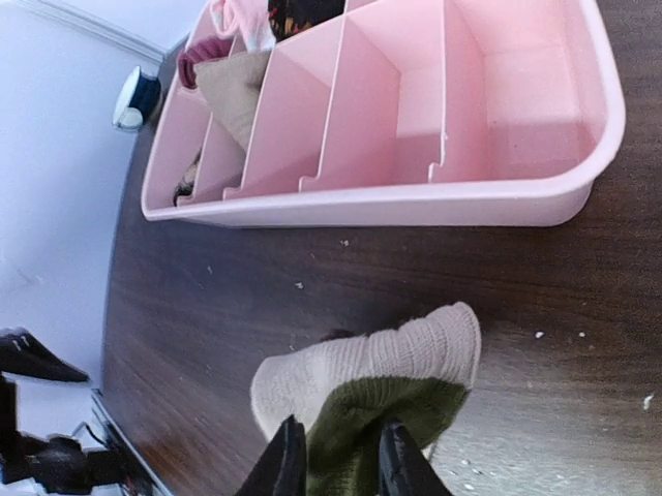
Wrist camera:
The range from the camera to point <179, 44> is 55 cm.
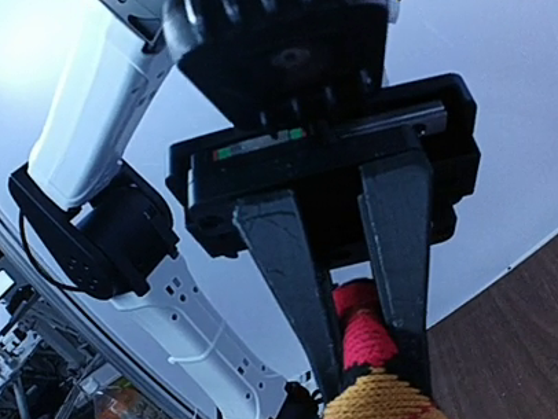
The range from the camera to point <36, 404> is 262 cm.
